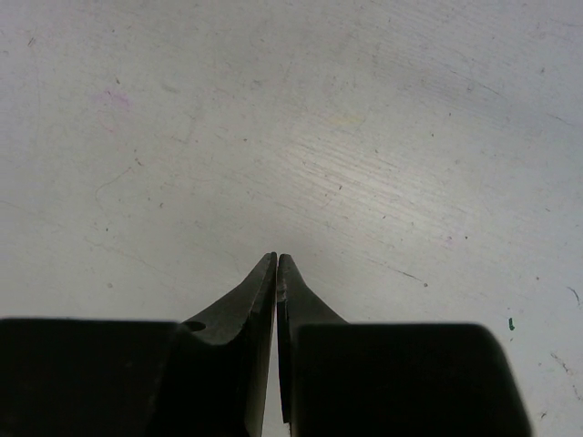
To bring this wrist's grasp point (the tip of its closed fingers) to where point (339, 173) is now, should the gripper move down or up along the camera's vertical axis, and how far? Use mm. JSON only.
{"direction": "up", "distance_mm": 50}

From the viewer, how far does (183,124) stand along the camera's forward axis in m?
0.239

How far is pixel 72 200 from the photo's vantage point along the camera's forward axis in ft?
0.798

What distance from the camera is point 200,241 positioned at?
240 mm

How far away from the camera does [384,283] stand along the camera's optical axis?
0.774ft

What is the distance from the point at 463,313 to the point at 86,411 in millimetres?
247

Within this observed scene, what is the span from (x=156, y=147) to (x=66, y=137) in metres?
0.064

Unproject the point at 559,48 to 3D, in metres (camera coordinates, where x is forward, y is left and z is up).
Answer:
(0.229, -0.174, 0.114)

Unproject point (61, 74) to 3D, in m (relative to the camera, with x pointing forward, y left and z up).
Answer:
(0.242, 0.158, 0.103)

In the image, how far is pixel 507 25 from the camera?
230 millimetres

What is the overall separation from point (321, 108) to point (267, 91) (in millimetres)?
38

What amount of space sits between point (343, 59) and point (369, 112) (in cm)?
3.9

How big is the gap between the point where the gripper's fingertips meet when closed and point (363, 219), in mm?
103

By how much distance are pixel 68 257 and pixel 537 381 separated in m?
0.327

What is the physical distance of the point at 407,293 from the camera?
0.235 metres

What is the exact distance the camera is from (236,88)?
9.36 inches

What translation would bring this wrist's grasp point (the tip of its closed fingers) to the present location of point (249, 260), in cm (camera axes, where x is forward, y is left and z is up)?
(8.9, 2.2, -0.8)

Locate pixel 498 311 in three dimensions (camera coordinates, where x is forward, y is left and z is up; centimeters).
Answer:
(23.3, -13.6, -5.8)

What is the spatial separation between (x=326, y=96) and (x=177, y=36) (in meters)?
0.109

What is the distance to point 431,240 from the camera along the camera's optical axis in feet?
0.769

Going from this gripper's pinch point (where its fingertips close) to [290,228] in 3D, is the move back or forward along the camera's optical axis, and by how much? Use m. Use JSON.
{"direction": "forward", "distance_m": 0.088}

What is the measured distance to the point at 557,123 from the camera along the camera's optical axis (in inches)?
9.06
